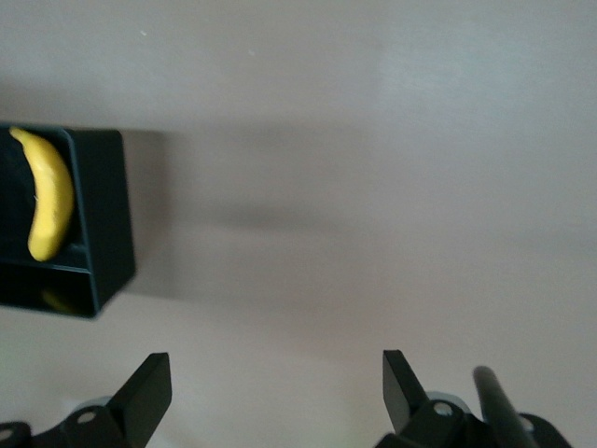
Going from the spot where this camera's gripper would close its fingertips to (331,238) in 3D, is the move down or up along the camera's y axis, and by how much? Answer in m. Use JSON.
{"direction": "up", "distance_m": 0.043}

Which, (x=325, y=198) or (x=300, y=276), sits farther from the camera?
(x=300, y=276)

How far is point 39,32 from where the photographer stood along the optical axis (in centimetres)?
45.3

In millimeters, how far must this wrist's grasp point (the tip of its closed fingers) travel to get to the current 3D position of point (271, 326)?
391

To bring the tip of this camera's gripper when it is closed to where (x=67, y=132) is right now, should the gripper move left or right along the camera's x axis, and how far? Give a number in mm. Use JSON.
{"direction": "left", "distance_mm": 234}

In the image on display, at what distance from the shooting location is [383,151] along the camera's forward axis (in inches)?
17.03

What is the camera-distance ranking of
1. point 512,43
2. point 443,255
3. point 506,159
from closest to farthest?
point 512,43 < point 506,159 < point 443,255

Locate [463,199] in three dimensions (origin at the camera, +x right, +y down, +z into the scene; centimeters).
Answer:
(19.6, -3.2, 43.5)

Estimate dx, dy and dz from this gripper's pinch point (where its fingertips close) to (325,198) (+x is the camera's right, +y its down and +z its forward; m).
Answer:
(0.042, -0.094, 0.300)

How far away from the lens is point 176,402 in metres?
0.628

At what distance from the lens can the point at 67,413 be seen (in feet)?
2.263

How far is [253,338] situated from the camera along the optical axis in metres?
0.556

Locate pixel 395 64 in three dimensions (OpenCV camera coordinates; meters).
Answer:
(0.105, -0.179, 0.400)

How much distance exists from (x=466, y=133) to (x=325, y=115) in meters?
0.164

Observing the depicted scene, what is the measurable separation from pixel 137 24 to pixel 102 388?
0.606 m

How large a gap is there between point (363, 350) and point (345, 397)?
9.4 cm

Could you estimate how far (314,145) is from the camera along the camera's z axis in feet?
1.455

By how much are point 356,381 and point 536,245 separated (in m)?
0.315

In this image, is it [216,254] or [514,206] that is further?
[216,254]

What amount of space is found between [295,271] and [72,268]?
338mm

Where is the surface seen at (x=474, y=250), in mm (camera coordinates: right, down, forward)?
(219, 32, 454)

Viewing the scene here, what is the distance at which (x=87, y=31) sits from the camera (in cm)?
44.3

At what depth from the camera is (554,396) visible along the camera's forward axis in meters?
0.501

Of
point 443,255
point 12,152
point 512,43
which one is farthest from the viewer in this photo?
point 12,152

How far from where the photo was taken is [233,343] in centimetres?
56.5

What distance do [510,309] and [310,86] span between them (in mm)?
384

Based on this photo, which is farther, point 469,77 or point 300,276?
point 300,276
